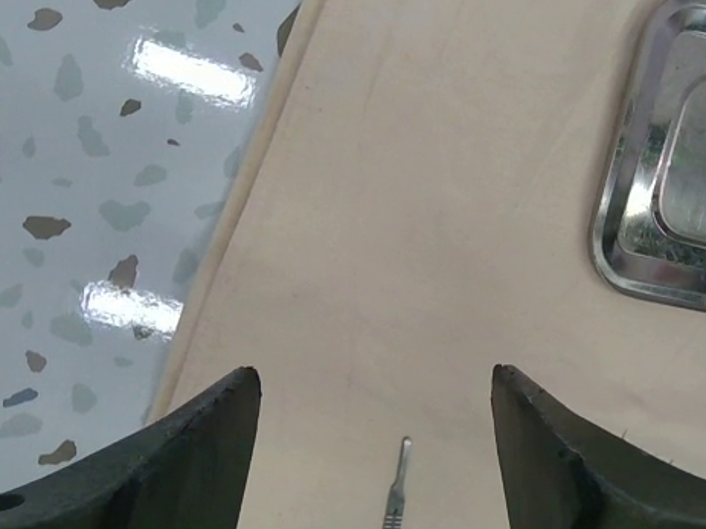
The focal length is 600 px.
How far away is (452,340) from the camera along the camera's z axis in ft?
1.022

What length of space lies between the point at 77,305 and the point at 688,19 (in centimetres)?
33.5

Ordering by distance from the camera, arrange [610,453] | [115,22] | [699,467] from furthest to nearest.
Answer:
[699,467] → [115,22] → [610,453]

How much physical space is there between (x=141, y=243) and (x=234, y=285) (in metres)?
0.047

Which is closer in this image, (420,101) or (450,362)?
(420,101)

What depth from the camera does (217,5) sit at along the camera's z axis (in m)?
0.275

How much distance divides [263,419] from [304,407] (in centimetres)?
2.2

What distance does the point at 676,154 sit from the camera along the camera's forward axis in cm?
30.4

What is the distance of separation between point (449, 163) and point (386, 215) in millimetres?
41

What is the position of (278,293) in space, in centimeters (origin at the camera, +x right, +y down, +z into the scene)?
(-3.6, 1.4, 29.9)

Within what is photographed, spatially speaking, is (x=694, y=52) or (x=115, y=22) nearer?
(x=115, y=22)

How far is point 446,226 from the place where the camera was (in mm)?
300

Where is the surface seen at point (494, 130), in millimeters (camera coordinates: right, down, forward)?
(71, -67, 294)

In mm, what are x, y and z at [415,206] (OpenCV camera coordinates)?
(32, -29, 297)

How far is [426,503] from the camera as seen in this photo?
0.327 m

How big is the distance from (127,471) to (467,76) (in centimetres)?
25.1

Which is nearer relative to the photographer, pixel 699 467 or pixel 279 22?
pixel 279 22

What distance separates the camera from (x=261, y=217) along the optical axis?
29.1cm

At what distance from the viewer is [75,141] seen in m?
0.279

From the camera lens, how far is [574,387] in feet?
1.060

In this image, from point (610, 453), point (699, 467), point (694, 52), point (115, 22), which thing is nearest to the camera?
point (610, 453)

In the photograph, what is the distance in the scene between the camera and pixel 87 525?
0.068 metres

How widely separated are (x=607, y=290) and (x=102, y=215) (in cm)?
25.9
